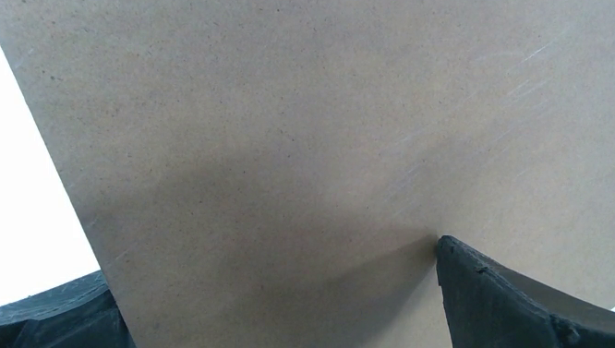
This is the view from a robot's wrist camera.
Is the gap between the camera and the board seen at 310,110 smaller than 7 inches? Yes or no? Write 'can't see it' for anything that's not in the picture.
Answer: Yes
